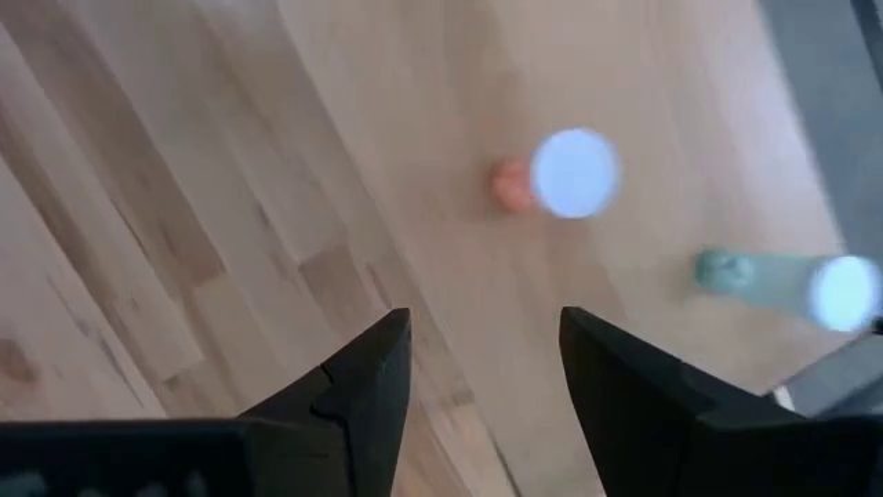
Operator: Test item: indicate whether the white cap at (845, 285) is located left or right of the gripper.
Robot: right
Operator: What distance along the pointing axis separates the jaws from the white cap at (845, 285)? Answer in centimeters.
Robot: 4.0
